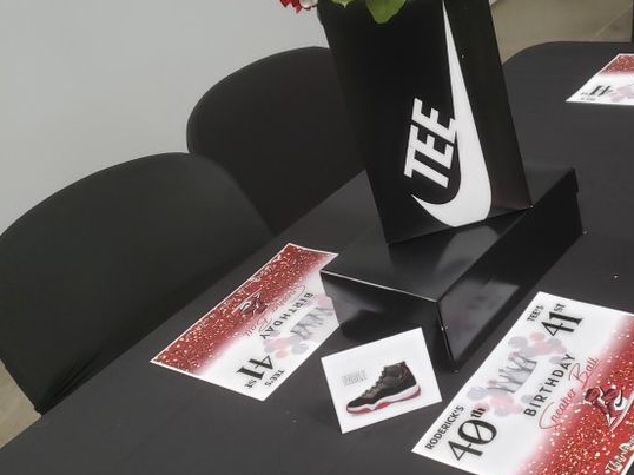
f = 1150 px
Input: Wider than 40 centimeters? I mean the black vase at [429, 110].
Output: no
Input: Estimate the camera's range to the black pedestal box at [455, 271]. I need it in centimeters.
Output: 153.9
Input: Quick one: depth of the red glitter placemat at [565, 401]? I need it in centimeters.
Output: 141.5
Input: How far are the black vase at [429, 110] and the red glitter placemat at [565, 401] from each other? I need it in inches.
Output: 17.3
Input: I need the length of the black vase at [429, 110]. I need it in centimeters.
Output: 31.5
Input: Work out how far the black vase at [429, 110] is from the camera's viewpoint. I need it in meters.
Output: 1.586
